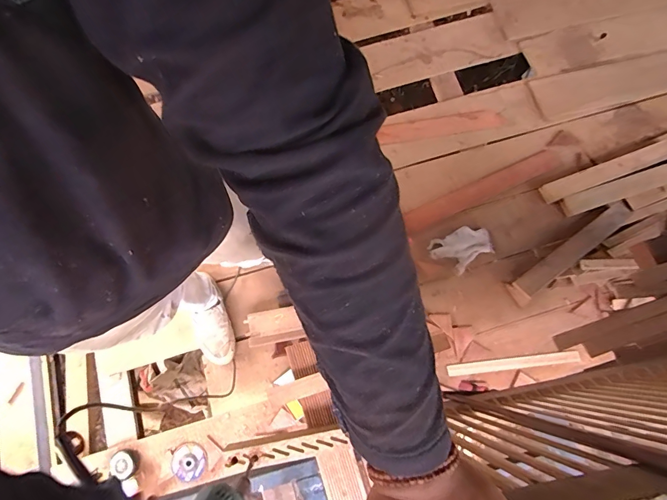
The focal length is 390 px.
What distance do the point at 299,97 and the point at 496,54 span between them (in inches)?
60.69

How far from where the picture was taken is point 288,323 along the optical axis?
1104 millimetres

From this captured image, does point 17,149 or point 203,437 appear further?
point 203,437

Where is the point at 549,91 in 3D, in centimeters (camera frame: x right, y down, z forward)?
(73.4, -54.8, 144.1)

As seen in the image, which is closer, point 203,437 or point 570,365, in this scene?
point 203,437

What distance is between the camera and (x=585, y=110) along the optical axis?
1.46 meters

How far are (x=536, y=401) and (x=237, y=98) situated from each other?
75.5 cm

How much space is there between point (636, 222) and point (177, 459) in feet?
5.14

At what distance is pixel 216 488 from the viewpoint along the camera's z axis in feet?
1.66

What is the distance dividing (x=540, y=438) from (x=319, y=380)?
1.204 feet

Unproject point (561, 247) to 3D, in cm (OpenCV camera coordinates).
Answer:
(69.8, -0.8, 130.0)

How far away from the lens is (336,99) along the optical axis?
7.47 inches

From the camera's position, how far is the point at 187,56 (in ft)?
0.53

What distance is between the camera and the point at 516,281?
125.0 centimetres

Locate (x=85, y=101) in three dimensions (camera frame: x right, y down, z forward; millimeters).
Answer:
(-129, -77, 190)

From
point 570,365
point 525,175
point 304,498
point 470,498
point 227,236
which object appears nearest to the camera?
point 470,498

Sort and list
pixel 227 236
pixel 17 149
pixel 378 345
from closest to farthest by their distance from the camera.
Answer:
pixel 17 149 < pixel 378 345 < pixel 227 236

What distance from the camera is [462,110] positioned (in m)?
1.47

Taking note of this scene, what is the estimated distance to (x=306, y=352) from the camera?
2.550ft

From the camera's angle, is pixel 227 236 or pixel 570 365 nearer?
pixel 227 236

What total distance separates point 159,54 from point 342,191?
0.345ft

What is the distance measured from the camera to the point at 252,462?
0.66m

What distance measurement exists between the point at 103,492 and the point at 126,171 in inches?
13.07
